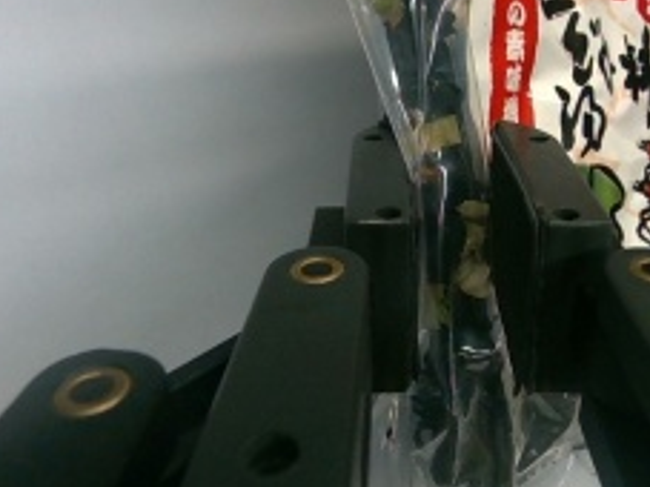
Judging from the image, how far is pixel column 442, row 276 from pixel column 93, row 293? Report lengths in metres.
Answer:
0.066 m
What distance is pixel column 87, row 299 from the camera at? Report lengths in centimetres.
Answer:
12.2 cm, roughly.
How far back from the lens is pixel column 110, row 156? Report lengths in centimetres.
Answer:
13.4 cm or so.
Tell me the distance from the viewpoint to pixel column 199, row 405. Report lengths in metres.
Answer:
Approximately 0.073 m.
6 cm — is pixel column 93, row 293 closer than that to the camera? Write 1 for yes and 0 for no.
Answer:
0
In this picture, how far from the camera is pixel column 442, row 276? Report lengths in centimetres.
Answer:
Approximately 10.2 cm.
